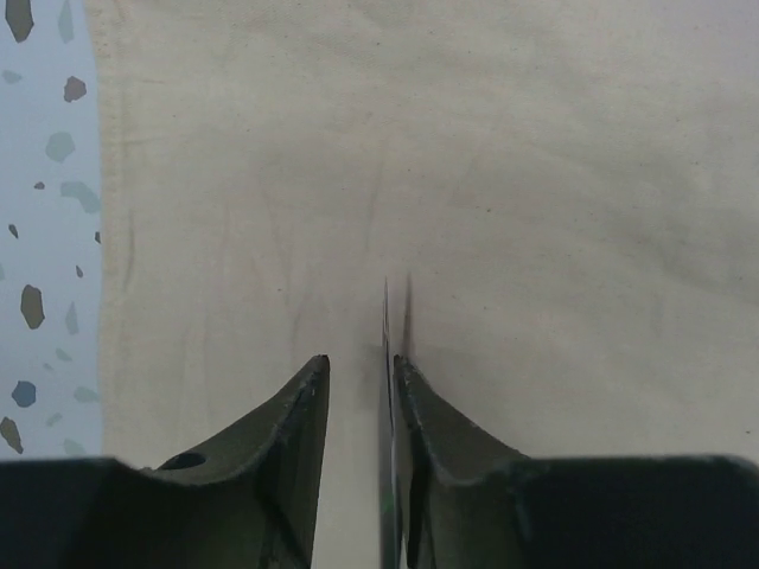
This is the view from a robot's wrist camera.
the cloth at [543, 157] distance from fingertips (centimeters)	8.7
